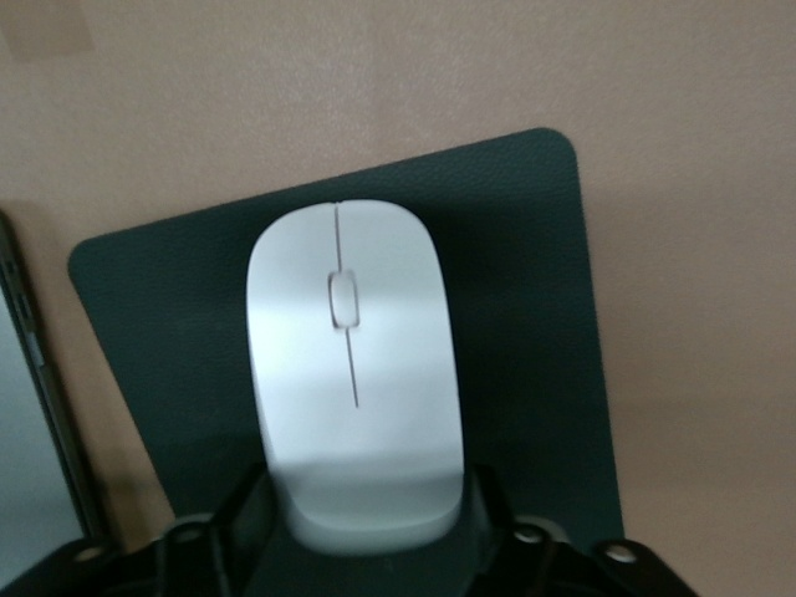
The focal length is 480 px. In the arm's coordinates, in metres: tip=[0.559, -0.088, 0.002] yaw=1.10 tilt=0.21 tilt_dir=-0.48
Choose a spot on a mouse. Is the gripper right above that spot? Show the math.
Mouse: pixel (350, 322)
Spot straight below the gripper: (371, 486)
Offset right in the picture: about -0.002 m
Offset up in the picture: about 0.064 m
Picture right, in the arm's axes = (cos(yaw), sin(yaw)) = (cos(1.10), sin(1.10)) = (0.454, 0.891)
Picture up, in the arm's axes = (-sin(yaw), cos(yaw)) = (-0.891, 0.454)
Move = offset right * picture right + offset up * picture up = -0.002 * (0.454, 0.891) + 0.064 * (-0.891, 0.454) = (-0.058, 0.027) m
New position = tip + move = (0.559, -0.088) + (-0.058, 0.027) = (0.501, -0.061) m
Length of the move = sqrt((-0.058)^2 + 0.027^2) = 0.064 m
Lined up (within 0.02 m)? 0.064 >= 0.02, so no
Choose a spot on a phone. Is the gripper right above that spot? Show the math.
Phone: pixel (51, 509)
Spot straight below the gripper: (371, 486)
Offset right in the picture: about -0.111 m
Offset up in the picture: about -0.007 m
Picture right, in the arm's axes = (cos(yaw), sin(yaw)) = (cos(1.10), sin(1.10)) = (0.454, 0.891)
Picture up, in the arm's axes = (-sin(yaw), cos(yaw)) = (-0.891, 0.454)
Move = offset right * picture right + offset up * picture up = -0.111 * (0.454, 0.891) + (-0.007) * (-0.891, 0.454) = (-0.044, -0.102) m
New position = tip + move = (0.559, -0.088) + (-0.044, -0.102) = (0.515, -0.190) m
Length of the move = sqrt((-0.044)^2 + (-0.102)^2) = 0.111 m
Lined up (within 0.02 m)? 0.111 >= 0.02, so no
